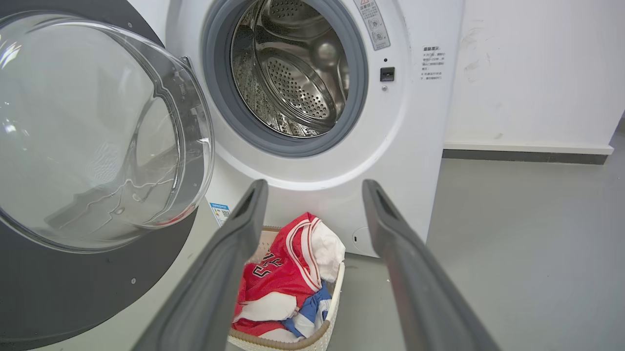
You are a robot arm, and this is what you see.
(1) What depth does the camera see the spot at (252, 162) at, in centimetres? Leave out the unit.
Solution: 60.2
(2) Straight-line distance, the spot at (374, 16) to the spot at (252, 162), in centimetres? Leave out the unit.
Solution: 40.1
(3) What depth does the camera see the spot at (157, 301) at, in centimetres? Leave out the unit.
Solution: 62.5
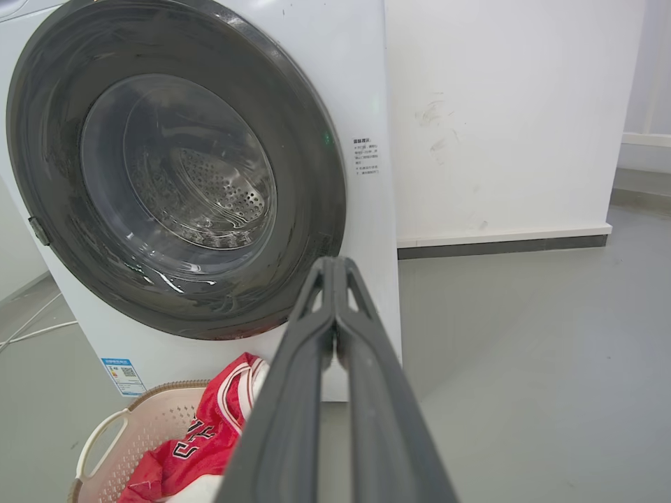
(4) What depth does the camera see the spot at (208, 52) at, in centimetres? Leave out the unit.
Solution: 37.0
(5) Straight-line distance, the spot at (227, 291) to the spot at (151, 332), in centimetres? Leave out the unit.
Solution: 22.1
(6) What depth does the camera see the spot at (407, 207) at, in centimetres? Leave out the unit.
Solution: 109.9
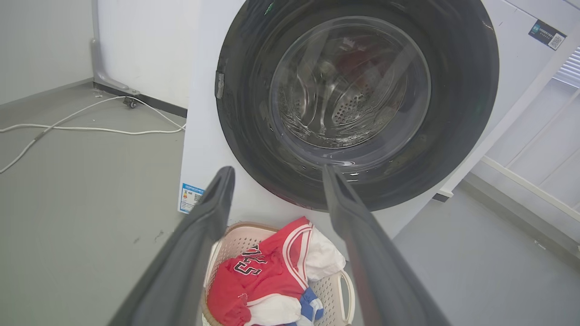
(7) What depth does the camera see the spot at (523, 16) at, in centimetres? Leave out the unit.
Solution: 33.5
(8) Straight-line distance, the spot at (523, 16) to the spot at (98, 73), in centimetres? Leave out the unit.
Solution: 148.0
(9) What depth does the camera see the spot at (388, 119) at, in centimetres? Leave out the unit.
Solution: 48.5
